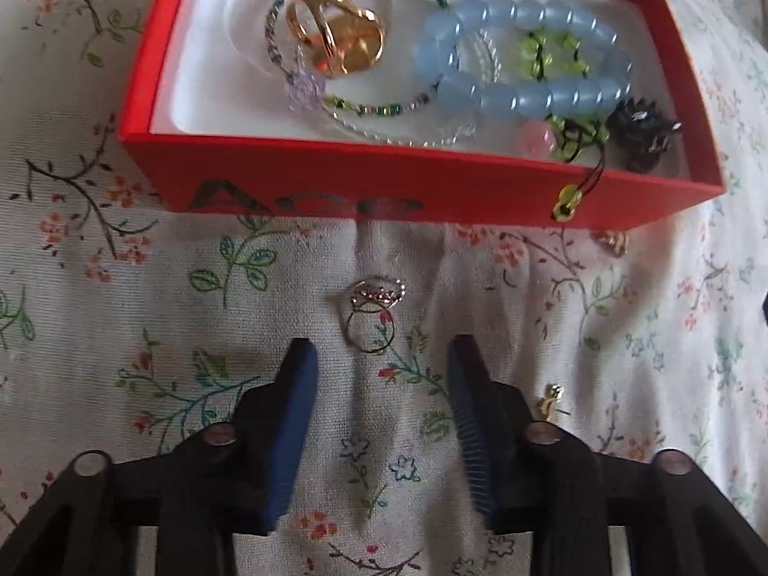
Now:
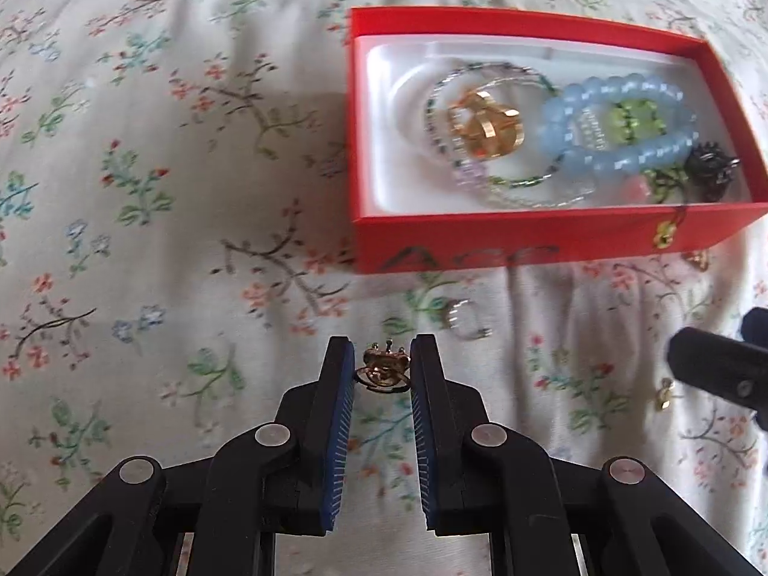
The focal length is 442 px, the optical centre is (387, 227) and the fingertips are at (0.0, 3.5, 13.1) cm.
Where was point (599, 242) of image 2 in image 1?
[477, 201]
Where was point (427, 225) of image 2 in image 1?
[229, 150]
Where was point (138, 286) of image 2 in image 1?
out of view
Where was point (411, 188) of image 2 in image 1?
[224, 104]
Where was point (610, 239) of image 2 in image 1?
[492, 198]
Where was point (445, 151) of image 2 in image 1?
[279, 61]
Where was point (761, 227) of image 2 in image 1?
[695, 216]
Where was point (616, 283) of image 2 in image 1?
[501, 257]
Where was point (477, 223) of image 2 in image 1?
[299, 153]
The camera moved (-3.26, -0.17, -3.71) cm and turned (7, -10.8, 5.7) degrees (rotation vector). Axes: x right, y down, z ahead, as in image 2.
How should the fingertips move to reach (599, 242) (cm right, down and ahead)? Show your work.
Same point in image 1: (477, 201)
Lens distortion: too large to triangulate
Depth by eye ≈ 15.7 cm
Right of the camera ≈ 8.2 cm
Down from the camera ≈ 0.6 cm
Offset = (right, down, depth) - fingertips = (8.2, 0.6, 15.7) - (0.0, 3.5, 13.1) = (8.2, -2.9, 2.6) cm
Between the fingers? no
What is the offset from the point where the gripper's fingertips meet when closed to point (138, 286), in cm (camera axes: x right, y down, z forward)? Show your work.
Same point in image 1: out of view, so can't triangulate
Depth by eye ≈ 16.1 cm
Right of the camera ≈ -10.3 cm
Down from the camera ≈ 2.4 cm
Offset = (right, down, depth) - fingertips = (-10.3, 2.4, 16.1) - (0.0, 3.5, 13.1) = (-10.3, -1.1, 3.0) cm
Between the fingers? no
